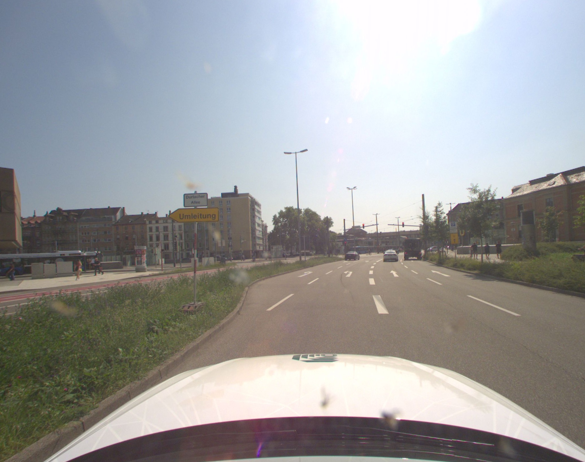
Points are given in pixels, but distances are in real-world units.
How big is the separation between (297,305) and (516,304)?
597 cm

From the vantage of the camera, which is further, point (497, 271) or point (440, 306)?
point (497, 271)

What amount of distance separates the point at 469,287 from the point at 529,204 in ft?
190

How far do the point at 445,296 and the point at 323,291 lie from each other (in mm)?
4288

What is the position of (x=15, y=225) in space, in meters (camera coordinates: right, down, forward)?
(-18.10, -0.31, 19.48)

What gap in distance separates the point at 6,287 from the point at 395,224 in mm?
46606

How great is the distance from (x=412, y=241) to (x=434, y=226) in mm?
11366

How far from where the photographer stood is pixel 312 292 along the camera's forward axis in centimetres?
1040

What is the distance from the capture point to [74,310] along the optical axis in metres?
5.45

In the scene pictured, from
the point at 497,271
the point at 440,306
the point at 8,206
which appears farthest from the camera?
the point at 8,206

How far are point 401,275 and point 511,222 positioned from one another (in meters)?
56.2

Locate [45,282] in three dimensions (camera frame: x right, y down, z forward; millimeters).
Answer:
(-19140, 4022, 22607)

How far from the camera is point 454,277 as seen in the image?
1419cm

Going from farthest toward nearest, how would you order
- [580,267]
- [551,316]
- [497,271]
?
1. [497,271]
2. [580,267]
3. [551,316]

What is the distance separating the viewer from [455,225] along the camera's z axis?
73.7 feet

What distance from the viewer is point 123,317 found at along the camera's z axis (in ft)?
18.3

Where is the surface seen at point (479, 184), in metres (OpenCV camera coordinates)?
(11.55, -2.86, 16.42)

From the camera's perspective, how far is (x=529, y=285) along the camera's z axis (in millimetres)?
10060

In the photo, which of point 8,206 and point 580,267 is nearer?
point 580,267

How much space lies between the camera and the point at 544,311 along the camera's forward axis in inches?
238

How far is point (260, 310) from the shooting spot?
23.6 ft

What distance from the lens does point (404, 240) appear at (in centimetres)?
3808
